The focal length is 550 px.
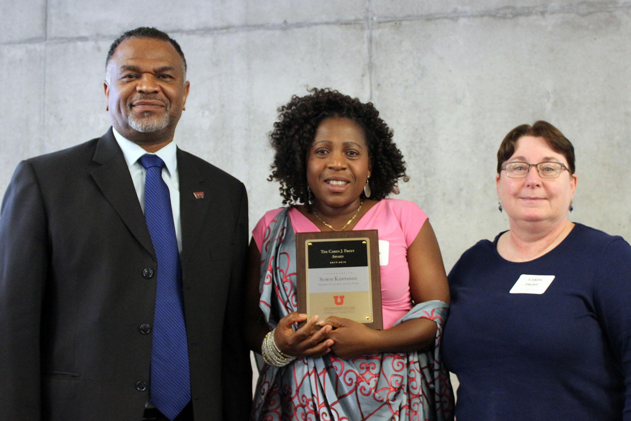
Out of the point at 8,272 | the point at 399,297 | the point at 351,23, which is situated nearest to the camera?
the point at 8,272

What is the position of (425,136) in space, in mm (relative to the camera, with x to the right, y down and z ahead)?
(784, -527, 3907)

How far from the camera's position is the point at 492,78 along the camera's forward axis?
3.88 meters

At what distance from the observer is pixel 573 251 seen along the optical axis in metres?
1.88

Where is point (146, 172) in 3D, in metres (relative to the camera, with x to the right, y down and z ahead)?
(-0.63, -0.14, 2.06)

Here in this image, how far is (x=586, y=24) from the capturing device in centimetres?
384

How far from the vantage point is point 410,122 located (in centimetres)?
392

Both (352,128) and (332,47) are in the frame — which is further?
(332,47)

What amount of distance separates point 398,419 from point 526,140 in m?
1.11

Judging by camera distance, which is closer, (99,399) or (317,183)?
(99,399)

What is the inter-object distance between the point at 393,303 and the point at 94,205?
1.13 m

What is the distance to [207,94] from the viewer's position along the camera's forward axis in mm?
4142

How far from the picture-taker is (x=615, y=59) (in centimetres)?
381

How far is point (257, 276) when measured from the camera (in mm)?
2230

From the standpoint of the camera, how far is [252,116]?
13.4 feet

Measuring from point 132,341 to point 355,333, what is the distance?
74 centimetres

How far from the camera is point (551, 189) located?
1929mm

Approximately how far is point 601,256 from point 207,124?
119 inches

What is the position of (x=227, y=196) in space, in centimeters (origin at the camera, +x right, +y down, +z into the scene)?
(-36, -6, 224)

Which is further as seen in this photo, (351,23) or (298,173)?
(351,23)

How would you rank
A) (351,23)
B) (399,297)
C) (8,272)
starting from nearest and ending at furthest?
(8,272), (399,297), (351,23)

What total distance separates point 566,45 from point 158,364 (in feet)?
11.3

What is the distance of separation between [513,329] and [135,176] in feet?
4.76
